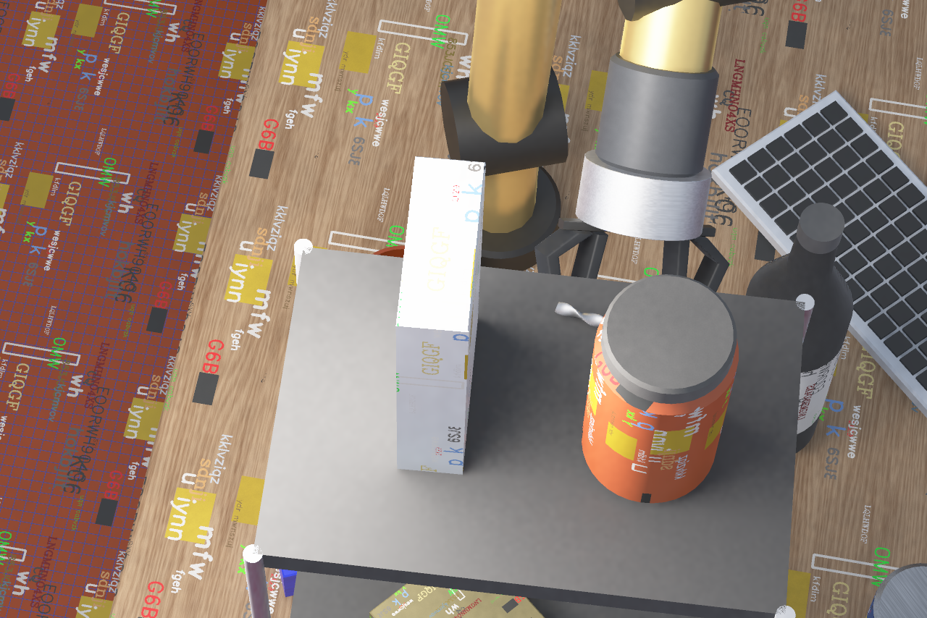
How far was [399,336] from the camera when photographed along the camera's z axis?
1277 mm

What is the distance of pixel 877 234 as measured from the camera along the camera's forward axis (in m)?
2.087

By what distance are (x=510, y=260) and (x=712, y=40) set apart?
467mm

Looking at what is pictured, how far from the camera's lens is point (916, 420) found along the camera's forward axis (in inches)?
79.97

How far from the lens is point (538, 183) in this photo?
2082mm

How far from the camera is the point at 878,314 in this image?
205.8 cm

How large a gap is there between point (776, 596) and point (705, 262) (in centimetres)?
36.7

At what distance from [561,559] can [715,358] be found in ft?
0.526

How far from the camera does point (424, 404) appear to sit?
134.2cm

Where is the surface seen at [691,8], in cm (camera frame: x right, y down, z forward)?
(13.9, -18.3, 160.7)

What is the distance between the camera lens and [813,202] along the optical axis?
2.103 metres

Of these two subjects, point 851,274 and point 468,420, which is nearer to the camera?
point 468,420

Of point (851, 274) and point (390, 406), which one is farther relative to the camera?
point (851, 274)

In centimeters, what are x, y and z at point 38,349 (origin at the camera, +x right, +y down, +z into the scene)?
(-46.8, 4.5, 291.2)

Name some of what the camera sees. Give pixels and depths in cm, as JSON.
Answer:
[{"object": "box", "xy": [438, 313], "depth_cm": 126.9}]

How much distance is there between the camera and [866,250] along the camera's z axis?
2.080 meters

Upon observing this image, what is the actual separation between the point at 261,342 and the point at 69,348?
90.6 centimetres

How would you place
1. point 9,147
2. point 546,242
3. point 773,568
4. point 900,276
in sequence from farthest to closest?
point 9,147 > point 900,276 > point 546,242 > point 773,568
